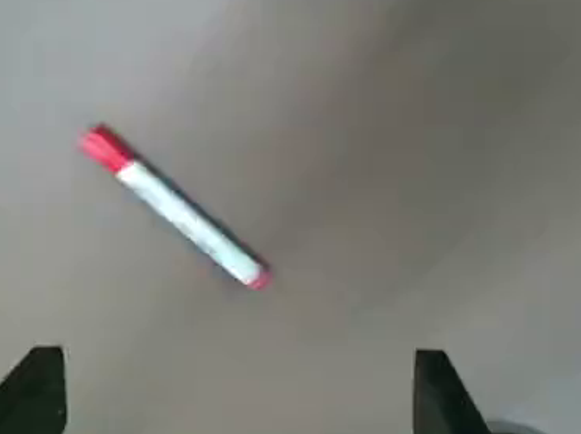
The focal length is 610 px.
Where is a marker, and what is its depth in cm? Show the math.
Location: (99, 143)
Edge pixels: (88, 133), (267, 284)
Size in pixels = √((267 - 88)² + (284 - 133)²) = 234 px
Real size ≈ 14.7 cm
Depth = focal length × real size / size in pixels = 610 × 14.7 / 234 = 38.3 cm
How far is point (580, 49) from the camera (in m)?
0.35
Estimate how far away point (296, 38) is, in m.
0.35
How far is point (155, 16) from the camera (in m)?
0.35
